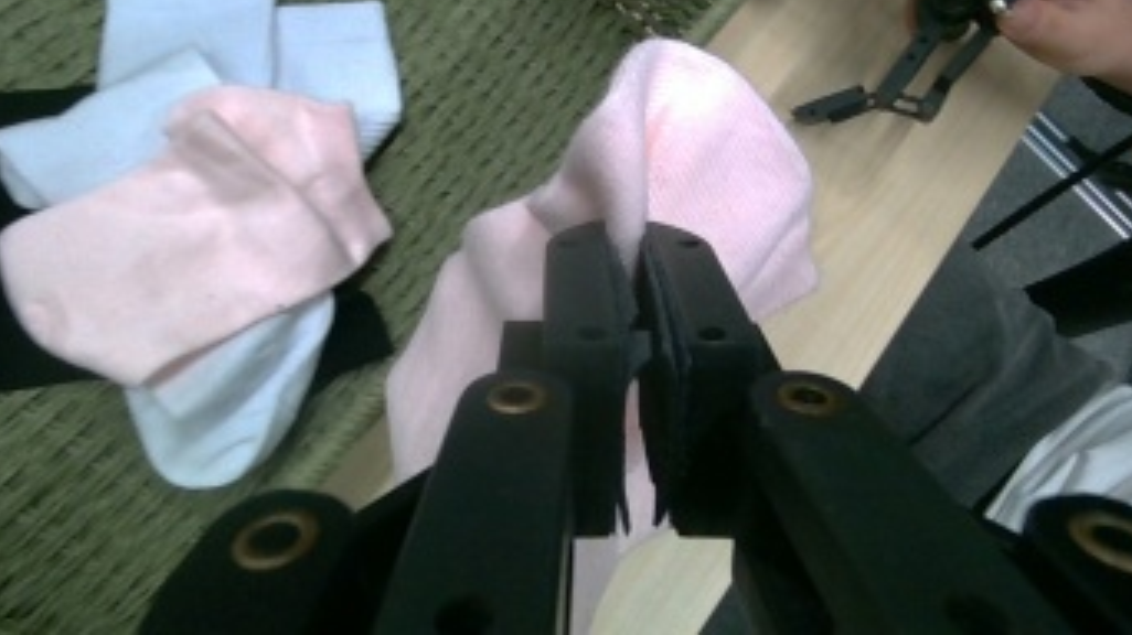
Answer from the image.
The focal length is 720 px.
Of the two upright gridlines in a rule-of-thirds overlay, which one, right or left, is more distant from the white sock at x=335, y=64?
Right.
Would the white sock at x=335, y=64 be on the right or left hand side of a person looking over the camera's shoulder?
Left.
